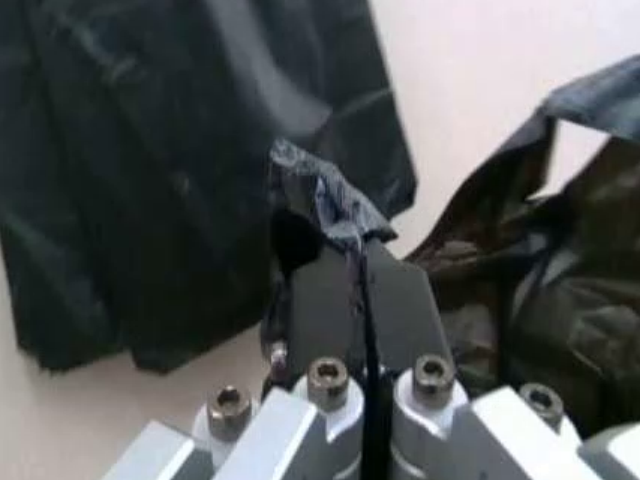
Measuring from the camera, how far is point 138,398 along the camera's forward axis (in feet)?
1.314

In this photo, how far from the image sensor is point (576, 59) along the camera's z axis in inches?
26.77

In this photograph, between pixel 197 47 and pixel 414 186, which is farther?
pixel 414 186

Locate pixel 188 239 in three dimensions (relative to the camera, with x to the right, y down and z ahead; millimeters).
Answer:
(-101, 0, 370)

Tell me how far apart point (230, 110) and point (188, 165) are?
0.154 feet

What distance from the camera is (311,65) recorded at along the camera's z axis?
434mm

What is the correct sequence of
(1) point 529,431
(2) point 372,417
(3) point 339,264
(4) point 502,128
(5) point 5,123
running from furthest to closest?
1. (4) point 502,128
2. (5) point 5,123
3. (3) point 339,264
4. (2) point 372,417
5. (1) point 529,431

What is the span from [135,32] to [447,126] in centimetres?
34.9

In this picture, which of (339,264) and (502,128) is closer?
(339,264)

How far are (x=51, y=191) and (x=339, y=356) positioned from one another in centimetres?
31.9

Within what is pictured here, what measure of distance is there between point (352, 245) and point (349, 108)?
1.095ft

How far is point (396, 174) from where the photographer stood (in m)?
0.467

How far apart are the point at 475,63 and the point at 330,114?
23.6 cm

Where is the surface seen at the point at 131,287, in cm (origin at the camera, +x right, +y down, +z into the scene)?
(-14.1, 2.7, 36.0)

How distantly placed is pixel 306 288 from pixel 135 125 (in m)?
0.277

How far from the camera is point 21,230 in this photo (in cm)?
34.2

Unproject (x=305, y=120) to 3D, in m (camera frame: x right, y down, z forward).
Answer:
(-0.013, -0.077, 0.424)

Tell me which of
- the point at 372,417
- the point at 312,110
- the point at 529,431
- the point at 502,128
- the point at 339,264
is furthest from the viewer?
the point at 502,128

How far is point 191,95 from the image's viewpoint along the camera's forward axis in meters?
0.366

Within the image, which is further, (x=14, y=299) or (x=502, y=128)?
(x=502, y=128)

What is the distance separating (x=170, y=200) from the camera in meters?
0.363

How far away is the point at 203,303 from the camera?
0.380 m

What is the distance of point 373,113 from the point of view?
462 millimetres
